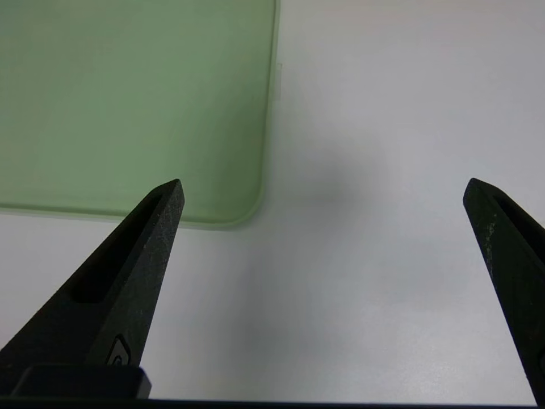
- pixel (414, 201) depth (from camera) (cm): 27.4
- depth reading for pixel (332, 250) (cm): 28.3
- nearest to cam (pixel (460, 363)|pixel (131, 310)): pixel (131, 310)
